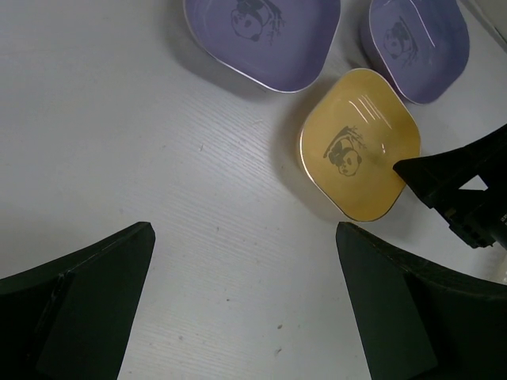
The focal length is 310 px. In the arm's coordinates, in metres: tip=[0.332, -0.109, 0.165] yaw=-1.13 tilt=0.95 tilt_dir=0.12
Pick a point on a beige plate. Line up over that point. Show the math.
Beige plate: at (360, 131)
Spot straight below the gripper: (186, 211)
Offset right in the picture ≈ 0.197 m
Offset up in the picture ≈ 0.085 m
Picture right, in the arm's axes = (cos(yaw), sin(yaw)) = (cos(-1.13), sin(-1.13)) = (0.427, -0.904)
Picture up, in the arm's axes = (-sin(yaw), cos(yaw)) = (0.904, 0.427)
Move = offset right × picture right + offset up × picture up = 0.197 × (0.427, -0.904) + 0.085 × (0.904, 0.427) = (0.161, -0.142) m
New position = tip + move = (0.332, -0.109) + (0.161, -0.142) = (0.493, -0.251) m
Distance to move = √(0.161² + (-0.142)²) = 0.215 m
Lined up already (within 0.02 m)? 0.215 ≥ 0.02, so no
